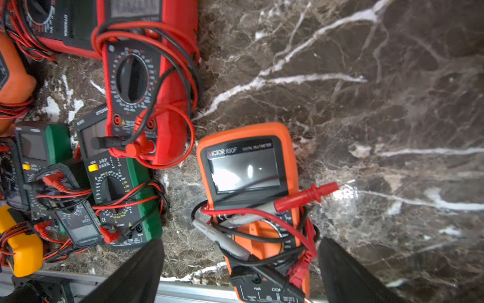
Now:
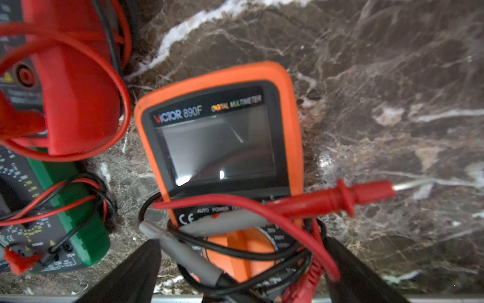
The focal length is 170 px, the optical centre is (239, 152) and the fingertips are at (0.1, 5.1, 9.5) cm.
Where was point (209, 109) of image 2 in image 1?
[241, 149]
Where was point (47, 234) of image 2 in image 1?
[128, 218]
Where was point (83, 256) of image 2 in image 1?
[147, 237]
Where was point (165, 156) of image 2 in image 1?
[212, 175]
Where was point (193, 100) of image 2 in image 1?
[231, 144]
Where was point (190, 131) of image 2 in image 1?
[229, 162]
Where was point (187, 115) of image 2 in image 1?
[228, 152]
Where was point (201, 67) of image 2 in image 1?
[236, 116]
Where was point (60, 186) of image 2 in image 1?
[142, 186]
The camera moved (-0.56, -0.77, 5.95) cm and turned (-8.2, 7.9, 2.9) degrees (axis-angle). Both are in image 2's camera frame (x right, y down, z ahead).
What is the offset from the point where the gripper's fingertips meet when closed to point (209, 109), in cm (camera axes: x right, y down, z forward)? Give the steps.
Same point in image 1: (241, 149)
Lens distortion: small, but non-square pixels can throw off triangulation
Depth by eye: about 8.1 cm
Right of the camera: about -1.5 cm
Down from the camera: about -1.9 cm
Offset = (right, down, depth) - fingertips = (-1.5, -1.9, 8.1) - (0.1, 5.1, 9.5) = (-1.6, -7.0, -1.4) cm
Between the fingers? no
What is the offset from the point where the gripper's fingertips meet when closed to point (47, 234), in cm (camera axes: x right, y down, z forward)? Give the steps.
Same point in image 1: (128, 218)
Lens distortion: small
Corrected for the turn = (128, 218) rotated by (8.2, -7.9, -2.9) degrees = (101, 203)
Parallax in x = 101 - 47 = 54 px
Pixels from centre = 101 - 239 = -138 px
Depth = (focal length * move right - pixels from centre * move ahead) / parallax = (170 * (-0.56) - (-138) * 5.95) / 54 = (-95.2 - (-821.1)) / 54 = 725.9 / 54 = 13.4 cm
Right of the camera: about -15.3 cm
Down from the camera: about 6.1 cm
Offset = (right, down, depth) - fingertips = (-15.3, 6.1, 13.4) - (0.1, 5.1, 9.5) = (-15.4, 1.0, 3.9) cm
Between the fingers? no
